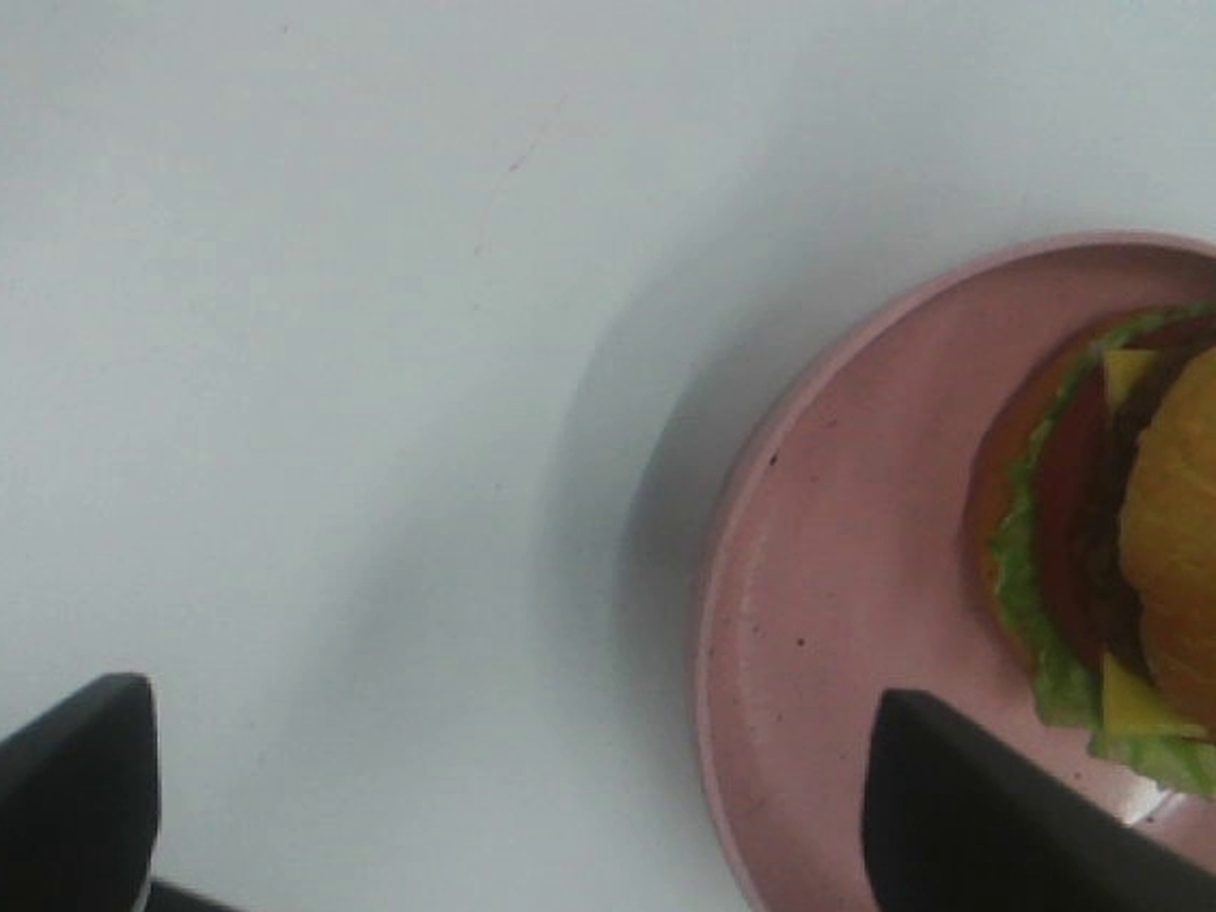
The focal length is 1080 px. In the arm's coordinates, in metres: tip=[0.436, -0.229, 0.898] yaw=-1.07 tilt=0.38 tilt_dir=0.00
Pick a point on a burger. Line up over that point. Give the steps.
Burger: at (1120, 542)
Where the gripper would land: (410, 596)
Offset right in the picture ≈ 0.148 m
Offset up in the picture ≈ 0.015 m
Picture right, in the arm's axes = (cos(yaw), sin(yaw)) = (cos(-1.07), sin(-1.07)) = (0.480, -0.877)
Picture up, in the arm's axes = (-sin(yaw), cos(yaw)) = (0.877, 0.480)
Move = offset right * picture right + offset up * picture up = 0.148 * (0.480, -0.877) + 0.015 * (0.877, 0.480) = (0.084, -0.123) m
New position = tip + move = (0.436, -0.229) + (0.084, -0.123) = (0.520, -0.352) m
Length of the move = sqrt(0.084^2 + (-0.123)^2) = 0.149 m
Lined up to begin with (within 0.02 m)? 0.149 >= 0.02, so no
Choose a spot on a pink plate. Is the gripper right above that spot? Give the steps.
Pink plate: at (828, 650)
Where the gripper would land: (410, 596)
Offset right in the picture ≈ 0.099 m
Offset up in the picture ≈ -0.014 m
Picture right, in the arm's axes = (cos(yaw), sin(yaw)) = (cos(-1.07), sin(-1.07)) = (0.480, -0.877)
Picture up, in the arm's axes = (-sin(yaw), cos(yaw)) = (0.877, 0.480)
Move = offset right * picture right + offset up * picture up = 0.099 * (0.480, -0.877) + (-0.014) * (0.877, 0.480) = (0.035, -0.094) m
New position = tip + move = (0.436, -0.229) + (0.035, -0.094) = (0.471, -0.323) m
Length of the move = sqrt(0.035^2 + (-0.094)^2) = 0.100 m
Lined up (within 0.02 m)? 0.100 >= 0.02, so no
